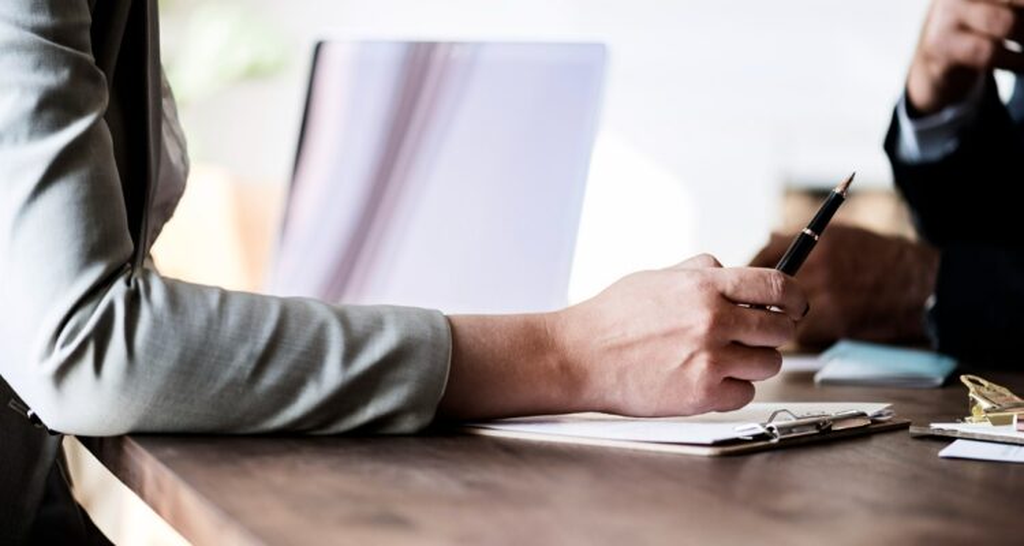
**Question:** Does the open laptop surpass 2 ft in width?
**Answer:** no

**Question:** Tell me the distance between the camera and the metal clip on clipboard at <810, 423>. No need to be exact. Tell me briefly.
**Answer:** 4 ft from the camera.

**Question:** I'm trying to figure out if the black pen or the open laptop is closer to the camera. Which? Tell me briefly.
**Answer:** Going with the black pen.

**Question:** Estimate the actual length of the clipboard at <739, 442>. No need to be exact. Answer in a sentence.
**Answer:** That's around 1 ft.

